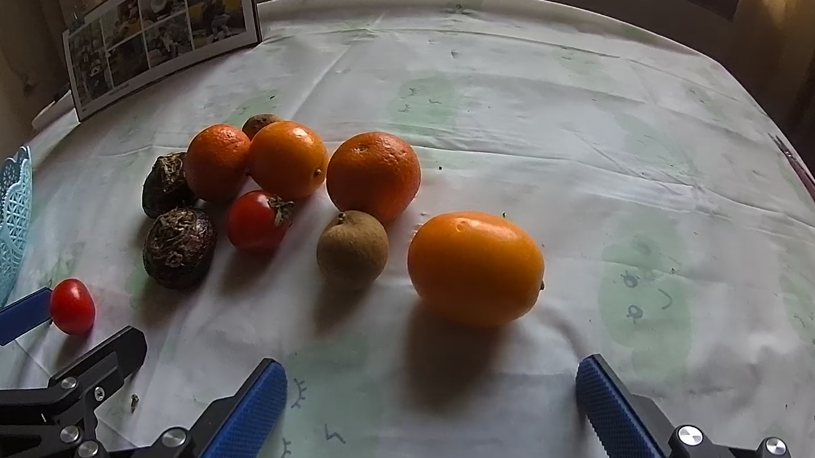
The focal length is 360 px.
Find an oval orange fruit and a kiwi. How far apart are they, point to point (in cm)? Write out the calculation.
Oval orange fruit: at (474, 266), depth ≈ 10.5 cm
Kiwi: at (354, 242), depth ≈ 12.2 cm
Gap across the image ≈ 4.0 cm
Depth gap = 12.2 − 10.5 = 1.7 cm
Straight-line distance = √(gap across the image² + depth gap²) = √(4.0² + 1.7²) = 4.3 cm
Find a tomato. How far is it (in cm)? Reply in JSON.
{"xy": [258, 216], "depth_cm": 13.2}
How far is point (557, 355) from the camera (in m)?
0.118
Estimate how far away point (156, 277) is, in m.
0.123
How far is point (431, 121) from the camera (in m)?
0.199
